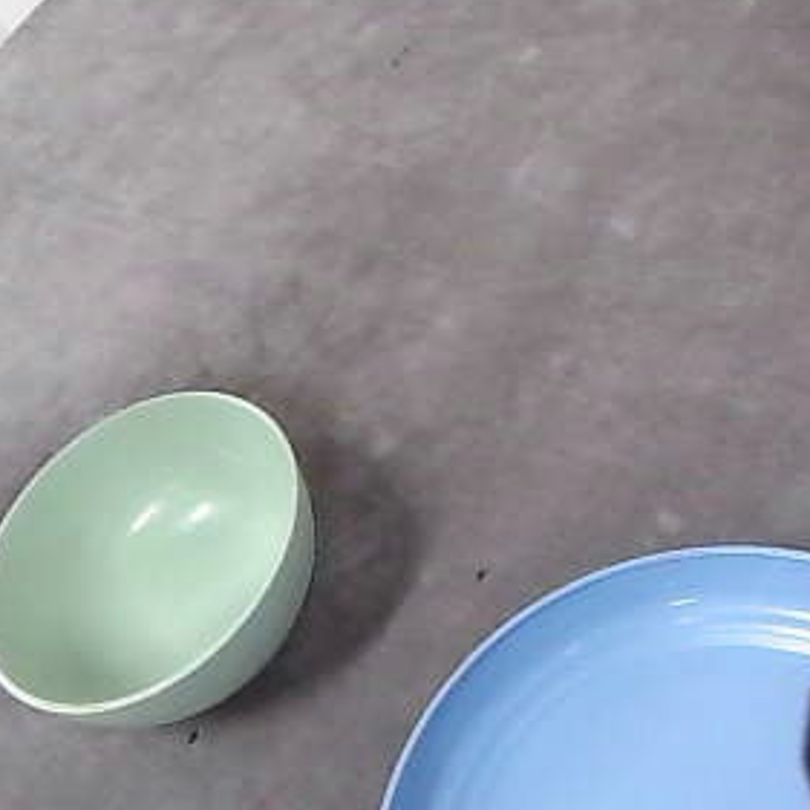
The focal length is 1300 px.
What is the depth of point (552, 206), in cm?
56.4
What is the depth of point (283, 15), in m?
0.750
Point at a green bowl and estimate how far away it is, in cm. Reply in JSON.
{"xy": [148, 566], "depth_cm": 53.6}
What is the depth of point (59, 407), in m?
0.627
